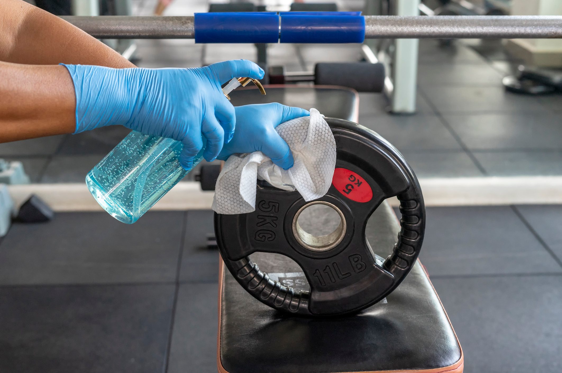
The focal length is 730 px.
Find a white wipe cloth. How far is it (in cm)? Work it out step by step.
Pixel: (262, 167)
Edges: (212, 203), (335, 140)
Size in pixels = √((335 − 212)² + (203 − 140)²) = 138 px
Actual size ≈ 13.5 cm
Depth = focal length × actual size / size in pixels = 730 × 13.5 / 138 = 71.4 cm
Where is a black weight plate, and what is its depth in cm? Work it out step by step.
Pixel: (351, 249)
Edges: (245, 288), (415, 177)
Size in pixels = √((415 − 245)² + (288 − 177)²) = 203 px
Actual size ≈ 21.0 cm
Depth = focal length × actual size / size in pixels = 730 × 21.0 / 203 = 75.5 cm
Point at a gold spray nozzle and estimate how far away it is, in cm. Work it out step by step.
Pixel: (245, 82)
Edges: (224, 94), (262, 85)
Size in pixels = √((262 − 224)² + (94 − 85)²) = 39 px
Actual size ≈ 4.0 cm
Depth = focal length × actual size / size in pixels = 730 × 4.0 / 39 = 74.9 cm
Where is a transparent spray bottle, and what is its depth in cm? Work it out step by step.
Pixel: (143, 170)
Edges: (99, 204), (258, 81)
Size in pixels = √((258 − 99)² + (204 − 81)²) = 201 px
Actual size ≈ 21.2 cm
Depth = focal length × actual size / size in pixels = 730 × 21.2 / 201 = 77.0 cm
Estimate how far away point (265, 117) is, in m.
0.725
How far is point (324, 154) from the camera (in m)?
0.704
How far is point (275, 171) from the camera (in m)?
0.731
